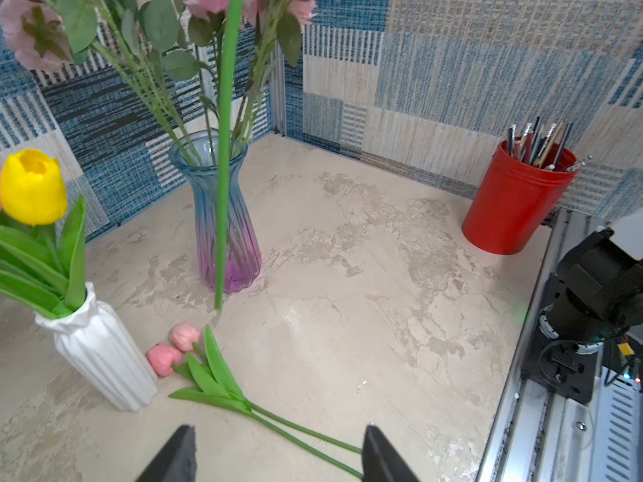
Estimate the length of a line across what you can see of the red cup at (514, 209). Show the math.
Real span: about 14.7 cm
Edges: (495, 253), (534, 167)
Apparent span = sqrt((534 - 495)^2 + (253 - 167)^2) = 94 px
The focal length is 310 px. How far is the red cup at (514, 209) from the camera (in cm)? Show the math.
Depth = focal length * real span / apparent span = 310 * 14.7 / 94 = 48.5 cm
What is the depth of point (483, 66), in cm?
58.0
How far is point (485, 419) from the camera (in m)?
0.373
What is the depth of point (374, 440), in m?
0.090
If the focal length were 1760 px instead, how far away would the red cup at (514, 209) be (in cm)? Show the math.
Depth = focal length * real span / apparent span = 1760 * 14.7 / 94 = 275.2 cm
